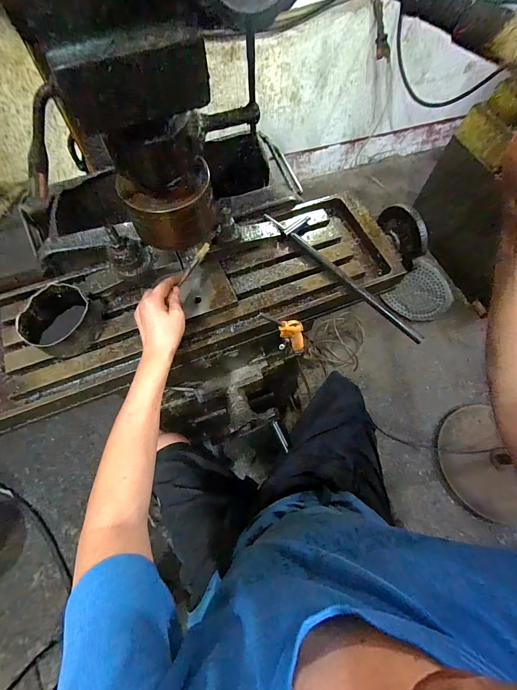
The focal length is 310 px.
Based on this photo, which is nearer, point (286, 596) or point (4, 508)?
point (286, 596)

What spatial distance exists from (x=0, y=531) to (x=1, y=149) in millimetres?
1510

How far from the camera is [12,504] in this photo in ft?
3.865

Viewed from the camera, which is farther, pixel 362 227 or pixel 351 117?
pixel 351 117

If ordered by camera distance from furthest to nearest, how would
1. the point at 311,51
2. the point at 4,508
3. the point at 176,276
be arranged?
1. the point at 311,51
2. the point at 4,508
3. the point at 176,276

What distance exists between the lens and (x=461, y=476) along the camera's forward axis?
1.213 metres

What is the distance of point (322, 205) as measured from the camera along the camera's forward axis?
68.0cm

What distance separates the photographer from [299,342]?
646 mm

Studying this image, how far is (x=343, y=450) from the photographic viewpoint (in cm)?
59.5

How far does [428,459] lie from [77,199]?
1522 mm

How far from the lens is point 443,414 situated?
54.89 inches

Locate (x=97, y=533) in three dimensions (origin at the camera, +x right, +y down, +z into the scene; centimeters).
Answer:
(-15.7, 18.4, 29.9)

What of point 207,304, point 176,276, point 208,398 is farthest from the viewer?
point 208,398

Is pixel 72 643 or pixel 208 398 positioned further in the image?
pixel 208 398

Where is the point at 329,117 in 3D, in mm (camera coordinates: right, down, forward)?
(384, -1237, 1662)

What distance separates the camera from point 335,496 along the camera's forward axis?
55.4 centimetres

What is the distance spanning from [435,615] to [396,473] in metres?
1.256

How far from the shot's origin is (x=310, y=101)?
5.075 feet

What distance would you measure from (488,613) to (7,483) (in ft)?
5.136

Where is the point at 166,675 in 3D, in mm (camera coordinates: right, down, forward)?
(-64, 229, 212)

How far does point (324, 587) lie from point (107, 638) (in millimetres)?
165

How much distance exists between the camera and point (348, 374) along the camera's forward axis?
4.202 ft

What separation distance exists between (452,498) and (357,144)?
1972 mm
